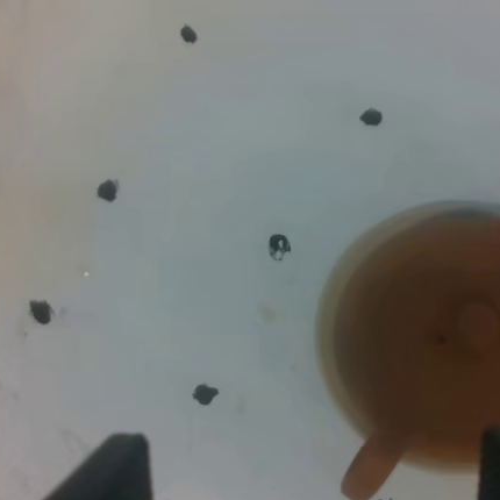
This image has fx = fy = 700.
Operator: In a straight line, how far is the squat reddish-brown clay teapot @ 459,337 from the fingertips, in centimetres?
Robot: 11.9
